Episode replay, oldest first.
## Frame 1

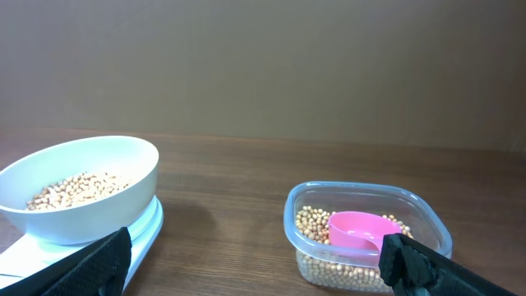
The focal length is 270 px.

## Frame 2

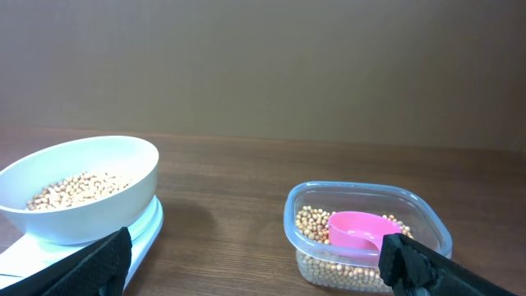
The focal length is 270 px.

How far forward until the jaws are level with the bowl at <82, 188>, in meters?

0.216

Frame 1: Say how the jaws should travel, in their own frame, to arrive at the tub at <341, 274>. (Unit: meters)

0.079 to the right, 0.149 down, 0.113 forward

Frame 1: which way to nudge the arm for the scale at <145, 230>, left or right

left

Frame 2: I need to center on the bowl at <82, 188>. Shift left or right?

left

